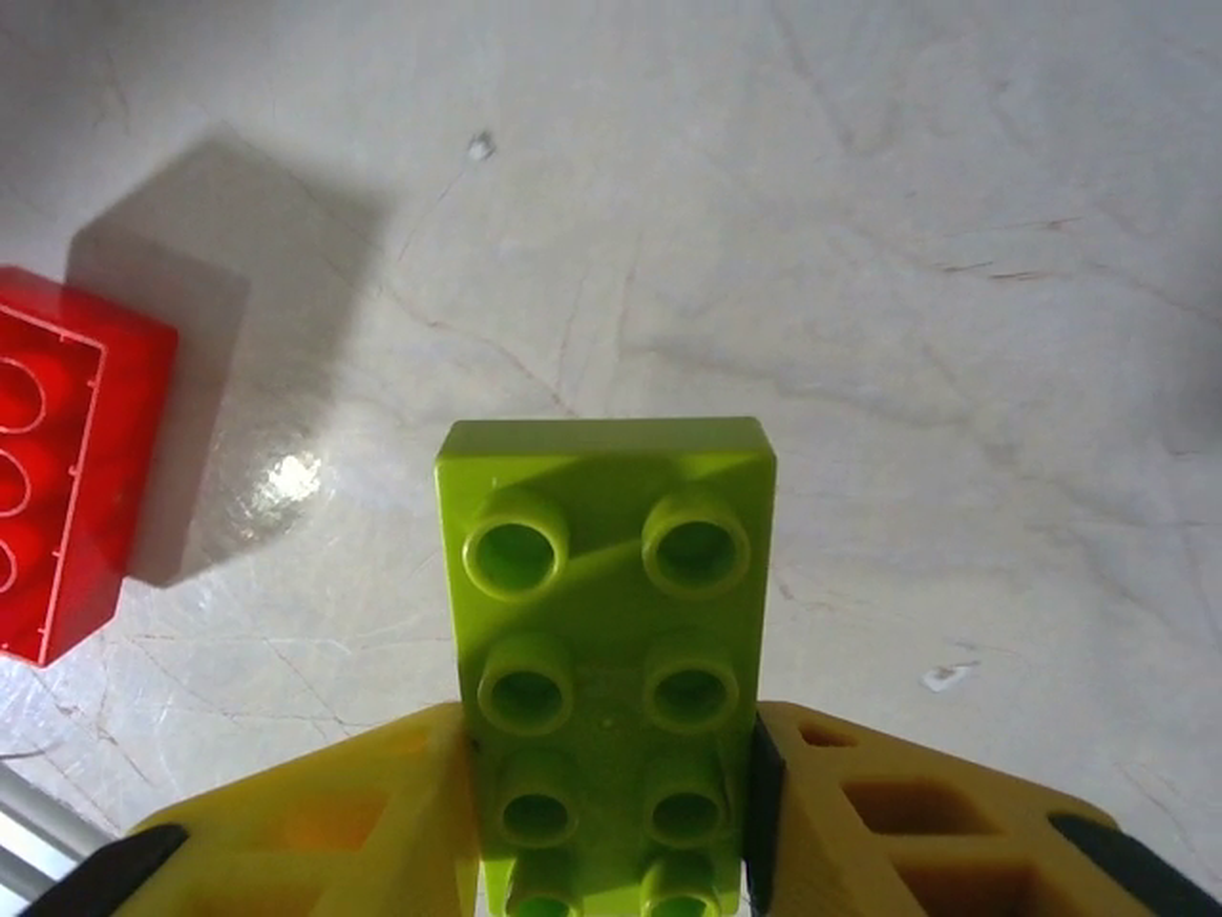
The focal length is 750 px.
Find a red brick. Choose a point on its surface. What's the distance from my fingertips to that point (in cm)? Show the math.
Where the fingertips would meet: at (614, 744), depth ≈ 9.3 cm
Red brick: at (67, 478), depth ≈ 13.1 cm
Ahead = object depth − fingertip depth = 13.1 − 9.3 = 3.8 cm
Right of the fingertips ≈ -9.6 cm
Down from the fingertips ≈ -3.2 cm
Straight-line distance = √(ahead² + right² + down²) = √(3.8² + (-9.6)² + (-3.2)²) = 10.8 cm
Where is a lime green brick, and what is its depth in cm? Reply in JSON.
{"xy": [611, 650], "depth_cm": 7.7}
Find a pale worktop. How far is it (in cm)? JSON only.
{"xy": [917, 287], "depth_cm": 13.2}
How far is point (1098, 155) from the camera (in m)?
0.125
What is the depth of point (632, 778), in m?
0.083
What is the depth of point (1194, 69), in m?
0.121
